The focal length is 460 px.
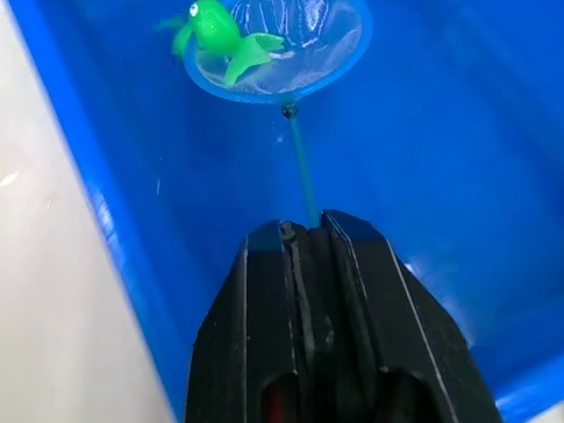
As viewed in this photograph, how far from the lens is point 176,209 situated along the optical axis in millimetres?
206

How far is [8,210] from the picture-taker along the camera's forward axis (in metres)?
0.248

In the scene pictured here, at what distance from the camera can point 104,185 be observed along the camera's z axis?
0.142 metres

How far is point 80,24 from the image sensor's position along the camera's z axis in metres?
0.247

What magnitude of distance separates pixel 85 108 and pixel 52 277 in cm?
11.3

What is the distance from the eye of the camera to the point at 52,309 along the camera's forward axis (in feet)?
0.738

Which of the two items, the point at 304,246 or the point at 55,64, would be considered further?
the point at 55,64

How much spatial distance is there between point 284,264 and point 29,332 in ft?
0.670

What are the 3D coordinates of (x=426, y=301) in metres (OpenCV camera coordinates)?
(0.020, 0.013, 0.065)

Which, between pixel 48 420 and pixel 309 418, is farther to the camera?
pixel 48 420

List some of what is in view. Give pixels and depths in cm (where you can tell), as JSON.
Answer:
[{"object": "small blue-rimmed mesh net", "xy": [283, 30]}, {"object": "green plastic toy fish", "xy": [216, 35], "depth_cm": 18.4}]

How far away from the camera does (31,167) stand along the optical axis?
256 millimetres

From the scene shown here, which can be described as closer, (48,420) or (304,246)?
(304,246)

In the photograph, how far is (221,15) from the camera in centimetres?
18.3

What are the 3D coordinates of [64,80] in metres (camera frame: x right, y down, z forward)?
(-0.078, -0.047, 0.160)

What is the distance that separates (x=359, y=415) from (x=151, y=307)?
3.21 inches

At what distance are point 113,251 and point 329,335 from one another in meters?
0.091

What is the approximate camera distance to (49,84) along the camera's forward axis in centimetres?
15.9
